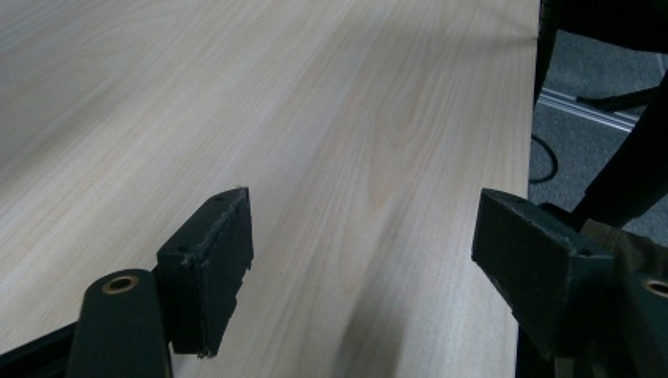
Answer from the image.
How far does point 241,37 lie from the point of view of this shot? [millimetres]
216 mm
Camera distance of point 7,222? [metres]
0.139 m
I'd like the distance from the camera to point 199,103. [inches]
7.2 in
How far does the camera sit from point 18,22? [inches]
8.1 in
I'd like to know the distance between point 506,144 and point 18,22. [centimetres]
29.5 cm
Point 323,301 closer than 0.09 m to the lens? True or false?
false
